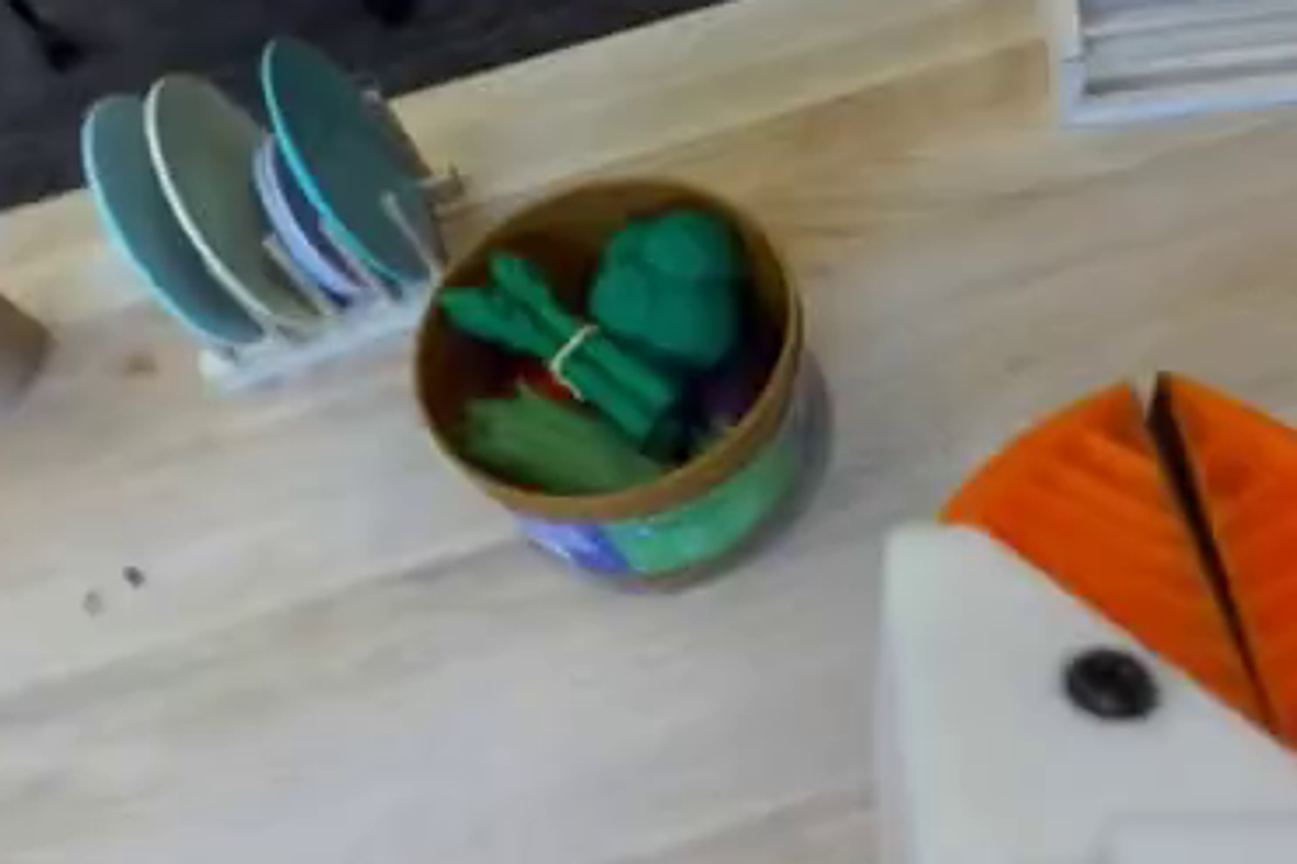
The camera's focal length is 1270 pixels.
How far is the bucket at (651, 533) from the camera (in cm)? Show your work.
Physical size ~ 15.2 cm
Opposite edges: (493, 233), (777, 517)
Size in pixels = sqrt((777 - 493)**2 + (517 - 233)**2) = 402 px
Depth = focal length * physical size / size in pixels = 1270 * 15.2 / 402 = 48.0 cm
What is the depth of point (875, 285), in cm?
56.4
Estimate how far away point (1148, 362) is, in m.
0.525
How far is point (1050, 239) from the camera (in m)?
0.564
